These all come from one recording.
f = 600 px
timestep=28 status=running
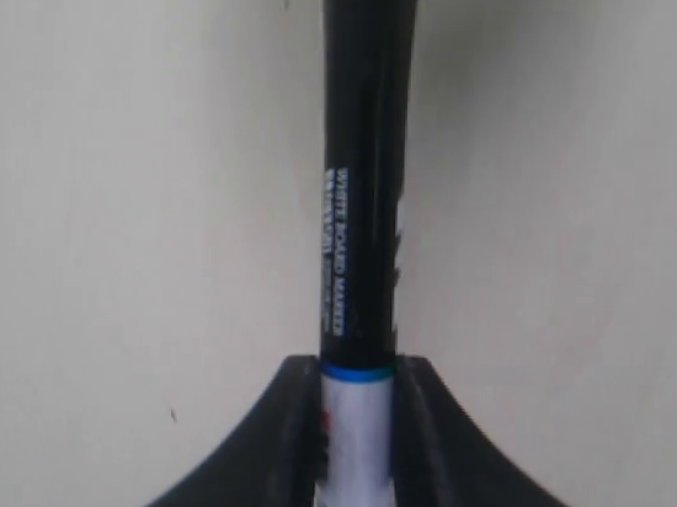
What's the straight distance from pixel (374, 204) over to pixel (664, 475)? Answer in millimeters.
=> 87 millimetres
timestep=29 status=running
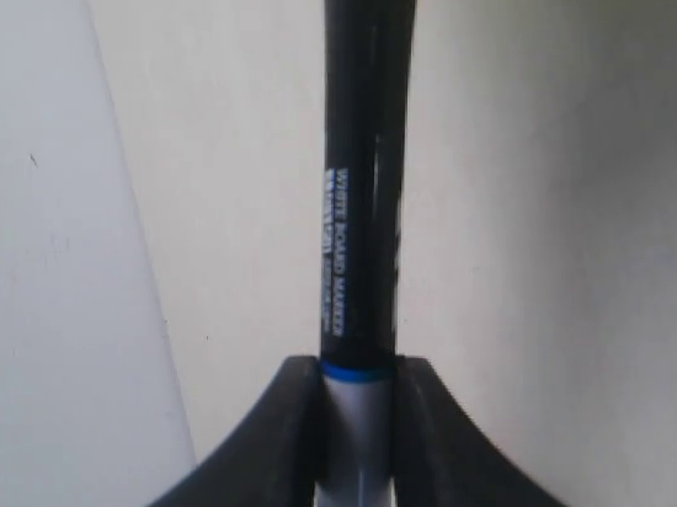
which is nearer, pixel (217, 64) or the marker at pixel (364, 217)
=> the marker at pixel (364, 217)
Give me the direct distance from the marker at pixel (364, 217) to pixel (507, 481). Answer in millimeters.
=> 47 millimetres
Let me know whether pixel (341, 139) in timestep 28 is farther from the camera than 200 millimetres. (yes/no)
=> no
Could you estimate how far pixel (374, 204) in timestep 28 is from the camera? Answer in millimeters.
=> 102 millimetres
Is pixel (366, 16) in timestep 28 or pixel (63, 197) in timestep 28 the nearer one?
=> pixel (366, 16) in timestep 28
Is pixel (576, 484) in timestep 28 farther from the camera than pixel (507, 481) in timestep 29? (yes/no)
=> yes
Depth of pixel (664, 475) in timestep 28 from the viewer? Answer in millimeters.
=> 128 millimetres
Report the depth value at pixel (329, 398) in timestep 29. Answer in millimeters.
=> 109 millimetres
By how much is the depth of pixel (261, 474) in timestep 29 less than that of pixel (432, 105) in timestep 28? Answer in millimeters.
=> 58 millimetres
